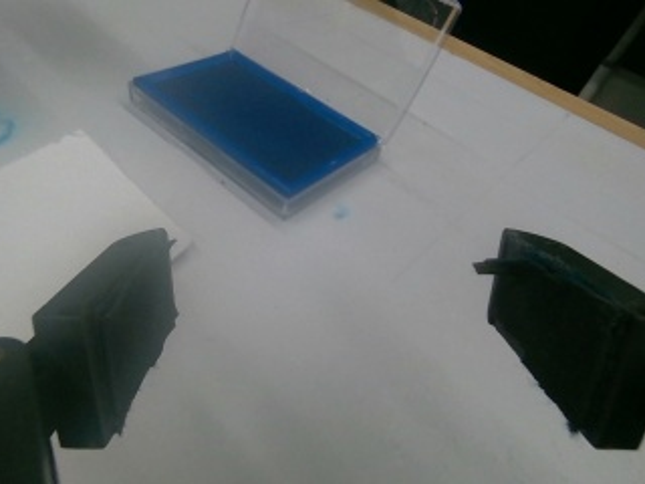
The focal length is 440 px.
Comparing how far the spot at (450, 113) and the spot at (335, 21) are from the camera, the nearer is the spot at (335, 21).
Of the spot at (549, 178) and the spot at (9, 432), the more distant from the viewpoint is the spot at (549, 178).
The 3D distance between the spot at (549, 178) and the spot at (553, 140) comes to 57 mm.
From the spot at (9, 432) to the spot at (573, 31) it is 1768 mm.
